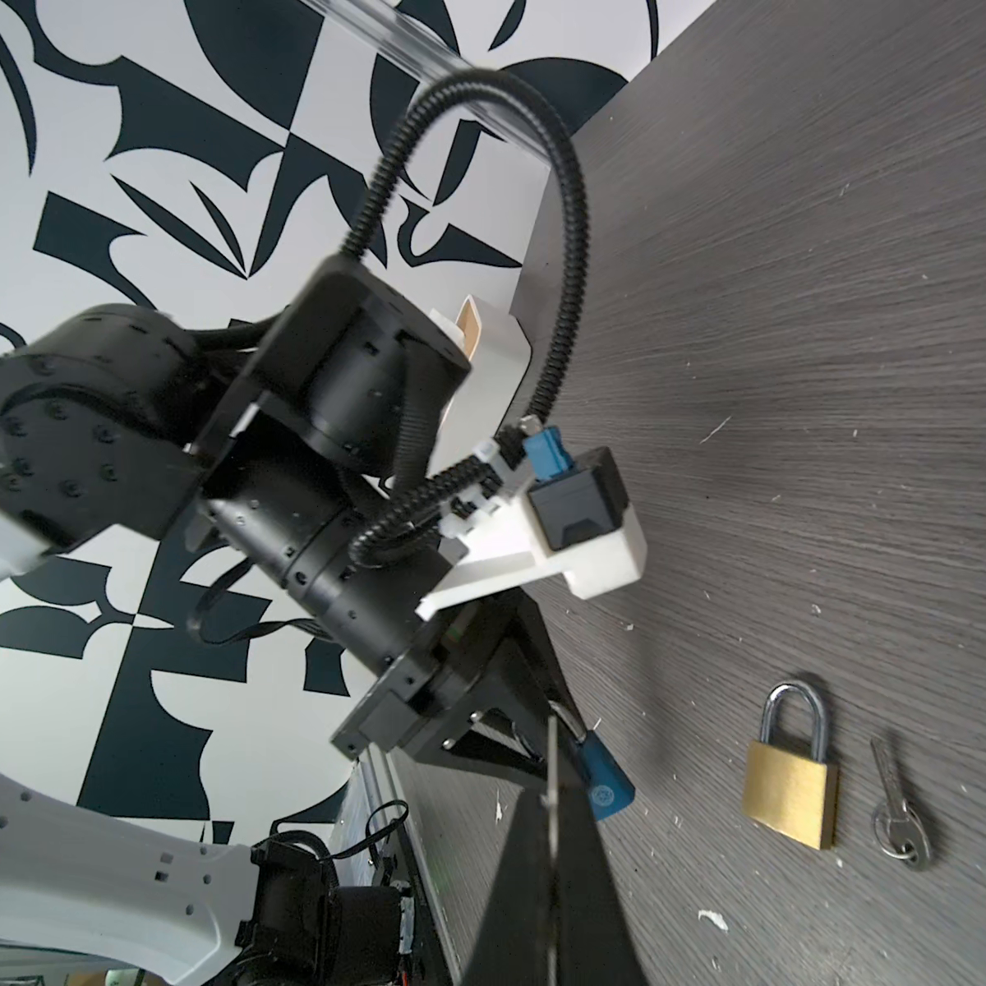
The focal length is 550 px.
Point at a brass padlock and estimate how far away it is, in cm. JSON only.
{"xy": [793, 785], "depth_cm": 20.4}
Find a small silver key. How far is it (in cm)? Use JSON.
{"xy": [896, 823], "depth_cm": 17.8}
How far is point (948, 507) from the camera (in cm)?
19.2
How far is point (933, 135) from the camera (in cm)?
23.8
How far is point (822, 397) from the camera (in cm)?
25.0
